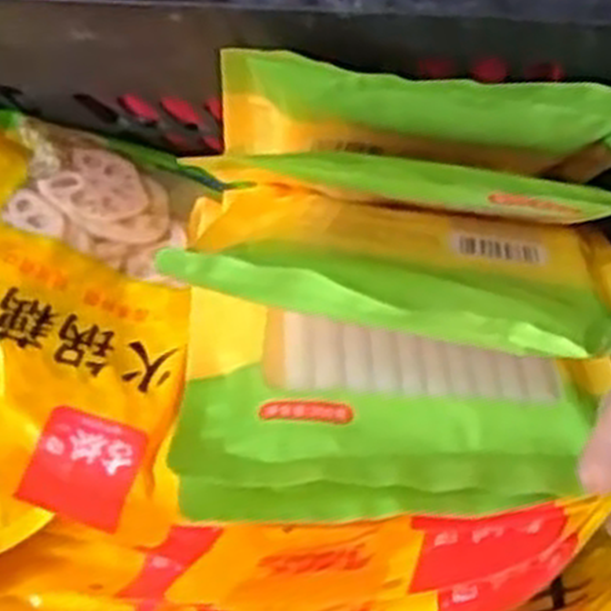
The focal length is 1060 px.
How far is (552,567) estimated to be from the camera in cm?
37.2

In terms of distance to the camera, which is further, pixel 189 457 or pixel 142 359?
pixel 142 359

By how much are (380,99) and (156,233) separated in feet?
0.52

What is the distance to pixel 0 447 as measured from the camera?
45.6cm

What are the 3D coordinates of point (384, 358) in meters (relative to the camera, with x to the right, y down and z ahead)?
(0.031, 0.020, 0.416)

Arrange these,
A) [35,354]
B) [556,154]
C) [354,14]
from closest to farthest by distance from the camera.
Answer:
[354,14] → [556,154] → [35,354]

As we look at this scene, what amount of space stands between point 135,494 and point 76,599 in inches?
2.05

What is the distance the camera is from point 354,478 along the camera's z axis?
1.220ft

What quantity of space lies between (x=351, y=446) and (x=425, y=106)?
13.0cm

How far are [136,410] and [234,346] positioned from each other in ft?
0.22

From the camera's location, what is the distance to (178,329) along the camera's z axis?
1.594ft

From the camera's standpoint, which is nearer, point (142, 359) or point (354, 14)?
point (354, 14)

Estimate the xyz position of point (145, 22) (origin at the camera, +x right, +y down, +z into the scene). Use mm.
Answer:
(-60, -107, 402)

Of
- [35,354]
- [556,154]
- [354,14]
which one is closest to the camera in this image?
[354,14]

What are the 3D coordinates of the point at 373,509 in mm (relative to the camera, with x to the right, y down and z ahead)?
(25, 71, 380)

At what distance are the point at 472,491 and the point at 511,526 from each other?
0.090 feet

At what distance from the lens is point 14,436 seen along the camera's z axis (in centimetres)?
45.6

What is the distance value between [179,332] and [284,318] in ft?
0.24

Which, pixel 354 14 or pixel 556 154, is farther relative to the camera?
pixel 556 154

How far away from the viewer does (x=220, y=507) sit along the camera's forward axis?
14.88 inches

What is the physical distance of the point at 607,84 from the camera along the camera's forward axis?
374 mm

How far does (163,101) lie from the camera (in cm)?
48.8

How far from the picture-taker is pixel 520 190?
37.4 cm
